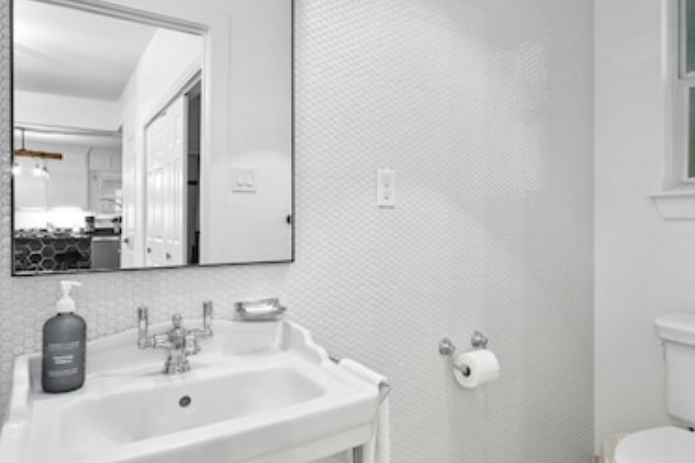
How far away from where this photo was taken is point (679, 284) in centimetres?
194

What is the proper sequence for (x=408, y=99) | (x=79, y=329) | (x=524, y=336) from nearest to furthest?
(x=79, y=329)
(x=408, y=99)
(x=524, y=336)

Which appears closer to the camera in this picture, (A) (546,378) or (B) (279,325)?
(B) (279,325)

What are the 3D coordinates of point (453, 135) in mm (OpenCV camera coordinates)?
(367, -333, 1752)

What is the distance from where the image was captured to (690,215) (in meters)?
1.90

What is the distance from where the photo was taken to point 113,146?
1.25 meters

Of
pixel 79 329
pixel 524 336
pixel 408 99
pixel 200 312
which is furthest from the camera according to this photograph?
pixel 524 336

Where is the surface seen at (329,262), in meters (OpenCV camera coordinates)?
(-0.05, 0.09, 1.49)

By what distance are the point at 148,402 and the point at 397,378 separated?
0.79m

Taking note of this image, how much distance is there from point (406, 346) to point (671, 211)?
1.21 meters

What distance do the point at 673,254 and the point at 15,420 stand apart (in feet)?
7.02

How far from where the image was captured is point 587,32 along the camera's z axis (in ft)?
7.17

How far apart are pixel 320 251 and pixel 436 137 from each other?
0.58m

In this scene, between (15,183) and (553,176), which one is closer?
(15,183)

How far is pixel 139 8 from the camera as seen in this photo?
124cm

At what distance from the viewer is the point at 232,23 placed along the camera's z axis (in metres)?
1.35

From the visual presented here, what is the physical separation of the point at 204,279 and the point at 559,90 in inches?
63.7

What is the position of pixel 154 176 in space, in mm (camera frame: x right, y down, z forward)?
(-479, -138, 1292)

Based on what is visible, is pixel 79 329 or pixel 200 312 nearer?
pixel 79 329

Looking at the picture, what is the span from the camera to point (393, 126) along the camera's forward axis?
161cm

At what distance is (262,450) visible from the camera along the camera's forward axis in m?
0.87

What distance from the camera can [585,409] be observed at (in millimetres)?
2188

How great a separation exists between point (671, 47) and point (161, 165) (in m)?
1.99
